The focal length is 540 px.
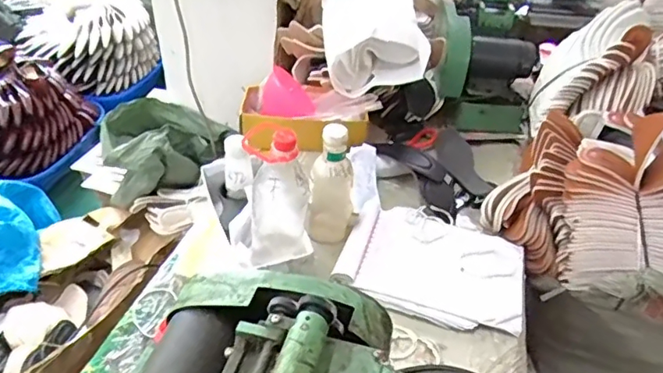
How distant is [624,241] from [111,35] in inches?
80.90

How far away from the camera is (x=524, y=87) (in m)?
1.325

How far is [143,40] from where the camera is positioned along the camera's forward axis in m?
2.284

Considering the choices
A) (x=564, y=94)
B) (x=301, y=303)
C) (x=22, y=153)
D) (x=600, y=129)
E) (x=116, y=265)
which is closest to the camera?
(x=301, y=303)

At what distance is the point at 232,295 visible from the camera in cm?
59.9

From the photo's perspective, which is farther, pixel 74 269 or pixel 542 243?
pixel 74 269

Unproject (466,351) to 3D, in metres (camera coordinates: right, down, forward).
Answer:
(0.205, 0.249, 0.816)

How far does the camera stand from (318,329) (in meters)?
0.514

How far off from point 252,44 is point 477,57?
0.527 m

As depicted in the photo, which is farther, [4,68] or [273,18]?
[4,68]

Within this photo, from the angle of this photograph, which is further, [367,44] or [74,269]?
[74,269]

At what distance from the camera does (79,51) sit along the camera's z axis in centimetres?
218.4

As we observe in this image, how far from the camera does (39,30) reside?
85.81 inches

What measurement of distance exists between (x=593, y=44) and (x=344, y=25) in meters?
0.499

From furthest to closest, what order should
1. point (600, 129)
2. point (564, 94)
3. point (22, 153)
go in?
point (22, 153) → point (564, 94) → point (600, 129)

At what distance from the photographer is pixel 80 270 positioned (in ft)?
4.814

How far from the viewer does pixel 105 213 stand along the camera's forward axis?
60.39 inches

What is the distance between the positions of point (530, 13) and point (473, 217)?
0.557 metres

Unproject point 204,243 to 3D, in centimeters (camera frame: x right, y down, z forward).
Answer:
(-21.8, 9.9, 93.0)

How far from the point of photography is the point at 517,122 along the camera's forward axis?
126.5 cm

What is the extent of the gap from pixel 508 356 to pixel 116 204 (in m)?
1.110

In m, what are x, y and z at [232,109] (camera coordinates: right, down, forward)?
(-0.254, -0.198, 1.390)

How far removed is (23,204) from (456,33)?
1.267 metres
